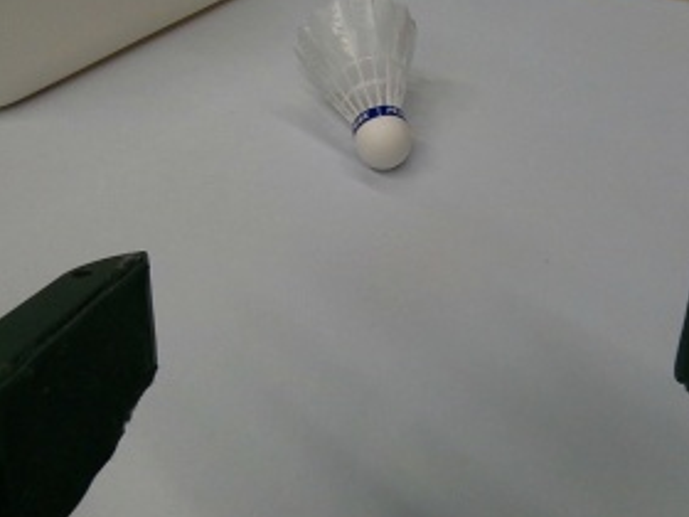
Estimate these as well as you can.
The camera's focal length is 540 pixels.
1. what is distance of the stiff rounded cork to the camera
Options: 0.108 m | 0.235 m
0.235 m
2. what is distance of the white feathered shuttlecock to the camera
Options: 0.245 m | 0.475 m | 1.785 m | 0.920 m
0.245 m
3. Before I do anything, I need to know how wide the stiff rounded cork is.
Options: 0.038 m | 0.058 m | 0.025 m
0.025 m
